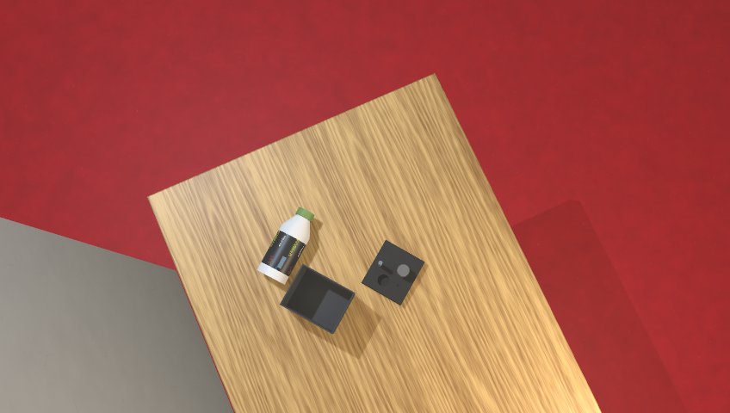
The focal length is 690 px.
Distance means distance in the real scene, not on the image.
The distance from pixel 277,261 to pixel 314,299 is 9.8 cm.
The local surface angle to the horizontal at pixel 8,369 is 90 degrees.
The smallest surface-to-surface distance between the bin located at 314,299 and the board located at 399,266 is 2.3 cm.
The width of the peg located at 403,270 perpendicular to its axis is 2.0 cm.
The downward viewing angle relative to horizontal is 80 degrees.
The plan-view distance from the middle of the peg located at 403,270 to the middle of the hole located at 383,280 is 3.6 cm.
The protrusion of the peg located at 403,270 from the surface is 2.2 cm.
